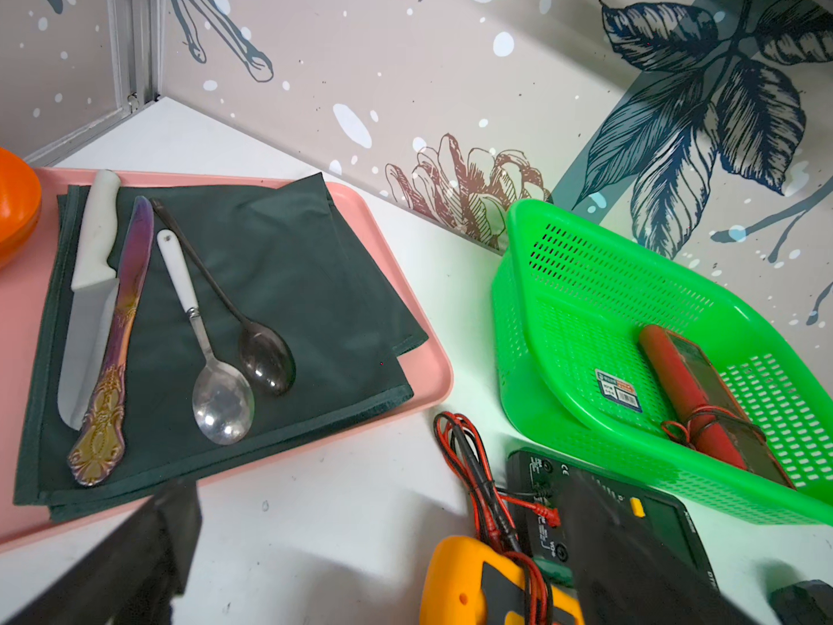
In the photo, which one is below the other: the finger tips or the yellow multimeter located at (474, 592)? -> The yellow multimeter located at (474, 592)
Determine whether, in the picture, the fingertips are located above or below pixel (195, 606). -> Above
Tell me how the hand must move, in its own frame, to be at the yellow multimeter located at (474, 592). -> 5.1 cm right, 15.3 cm down and 5.2 cm forward
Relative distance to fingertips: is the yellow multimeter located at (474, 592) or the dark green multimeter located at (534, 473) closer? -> The yellow multimeter
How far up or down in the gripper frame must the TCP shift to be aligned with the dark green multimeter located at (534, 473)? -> 17.4 cm down
